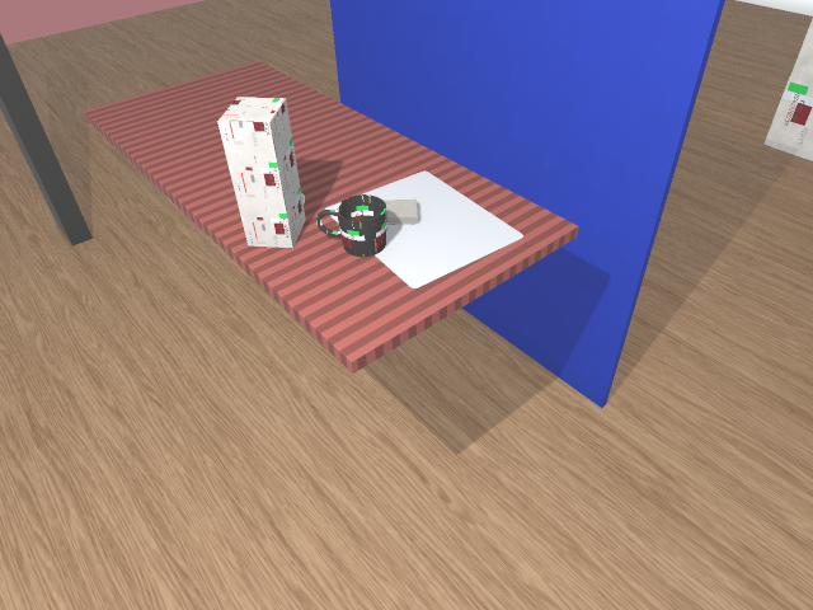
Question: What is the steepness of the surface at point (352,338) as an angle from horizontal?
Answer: 0 deg.

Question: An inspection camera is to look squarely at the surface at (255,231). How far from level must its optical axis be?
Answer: 0 deg.

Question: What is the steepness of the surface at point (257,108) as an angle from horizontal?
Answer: 0 deg.

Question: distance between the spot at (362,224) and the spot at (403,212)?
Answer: 14.2 cm.

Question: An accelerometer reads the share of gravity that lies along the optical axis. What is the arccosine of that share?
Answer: 49 deg.

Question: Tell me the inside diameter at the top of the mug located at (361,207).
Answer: 7.9 cm.

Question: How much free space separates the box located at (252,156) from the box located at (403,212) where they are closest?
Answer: 13.1 cm.

